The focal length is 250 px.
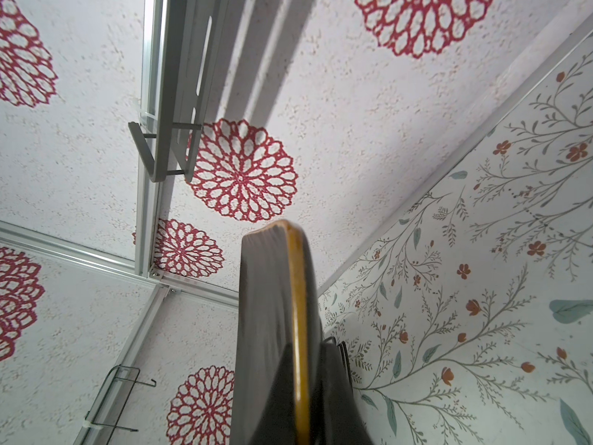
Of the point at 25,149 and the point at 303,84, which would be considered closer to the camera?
the point at 303,84

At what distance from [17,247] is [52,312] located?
0.571 ft

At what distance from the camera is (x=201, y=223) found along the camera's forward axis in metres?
0.55

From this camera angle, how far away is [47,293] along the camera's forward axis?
0.58 meters

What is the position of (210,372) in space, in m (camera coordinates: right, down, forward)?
(-0.205, 0.339, 0.623)

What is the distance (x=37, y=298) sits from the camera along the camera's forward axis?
571mm

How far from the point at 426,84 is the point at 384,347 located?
35.6 cm

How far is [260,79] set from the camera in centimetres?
34.9

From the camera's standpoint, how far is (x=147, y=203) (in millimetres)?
482

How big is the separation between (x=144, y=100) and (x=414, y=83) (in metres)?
0.37

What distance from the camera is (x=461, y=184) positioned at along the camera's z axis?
0.33m

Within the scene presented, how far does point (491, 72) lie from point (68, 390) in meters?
0.87

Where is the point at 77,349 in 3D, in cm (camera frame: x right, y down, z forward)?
(-45.0, 24.4, 54.7)

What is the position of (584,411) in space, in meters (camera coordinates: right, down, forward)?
(0.202, 0.123, 0.165)

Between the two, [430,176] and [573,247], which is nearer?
[573,247]

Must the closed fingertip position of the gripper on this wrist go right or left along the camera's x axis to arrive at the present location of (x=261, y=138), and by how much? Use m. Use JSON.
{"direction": "left", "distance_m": 0.061}

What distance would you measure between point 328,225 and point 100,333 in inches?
21.49

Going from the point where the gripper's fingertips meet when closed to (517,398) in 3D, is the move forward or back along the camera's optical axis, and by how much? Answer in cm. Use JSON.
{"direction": "forward", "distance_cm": 10.6}

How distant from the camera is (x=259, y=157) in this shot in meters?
0.43

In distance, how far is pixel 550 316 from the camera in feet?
0.65

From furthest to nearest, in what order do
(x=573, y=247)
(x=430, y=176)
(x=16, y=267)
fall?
(x=16, y=267)
(x=430, y=176)
(x=573, y=247)

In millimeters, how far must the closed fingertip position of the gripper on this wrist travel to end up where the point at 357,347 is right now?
371

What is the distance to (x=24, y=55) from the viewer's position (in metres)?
0.35

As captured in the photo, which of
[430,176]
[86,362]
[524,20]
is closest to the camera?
[524,20]

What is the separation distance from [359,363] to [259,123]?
0.39 meters

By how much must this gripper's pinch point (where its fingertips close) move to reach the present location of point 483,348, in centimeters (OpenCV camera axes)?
(18.0, 6.8, 14.3)

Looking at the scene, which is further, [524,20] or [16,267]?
[16,267]
